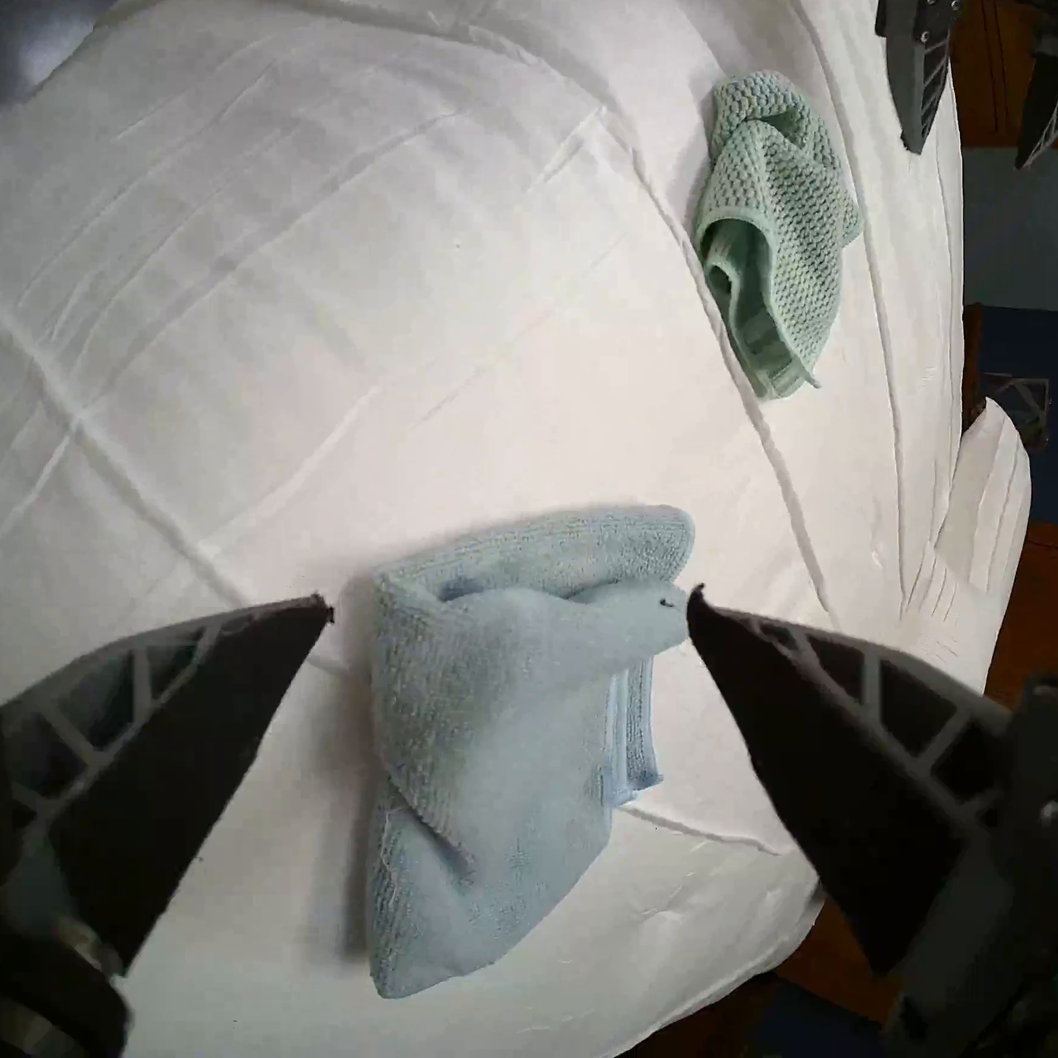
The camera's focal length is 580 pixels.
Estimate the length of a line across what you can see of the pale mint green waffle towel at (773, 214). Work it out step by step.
Physical span ≈ 14.4 cm
Edge pixels: (731, 79), (817, 357)
Apparent span = √((817 − 731)² + (357 − 79)²) = 291 px
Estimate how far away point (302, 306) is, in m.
0.174
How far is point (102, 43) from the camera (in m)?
0.277
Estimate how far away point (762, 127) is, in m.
0.253
